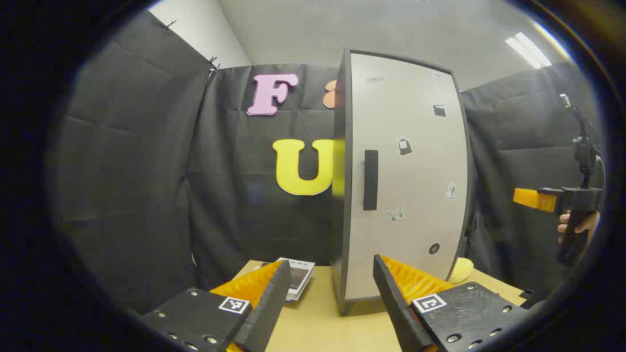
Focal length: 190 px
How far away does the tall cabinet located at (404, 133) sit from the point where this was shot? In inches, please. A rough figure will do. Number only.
16

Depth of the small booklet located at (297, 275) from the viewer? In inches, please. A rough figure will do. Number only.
25

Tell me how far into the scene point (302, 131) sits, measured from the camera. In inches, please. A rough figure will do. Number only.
38

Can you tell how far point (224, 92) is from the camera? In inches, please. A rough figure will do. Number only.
38

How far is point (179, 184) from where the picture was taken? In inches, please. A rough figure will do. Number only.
32

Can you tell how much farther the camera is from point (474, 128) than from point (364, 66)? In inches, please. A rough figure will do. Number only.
13

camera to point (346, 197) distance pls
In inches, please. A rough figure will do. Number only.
16

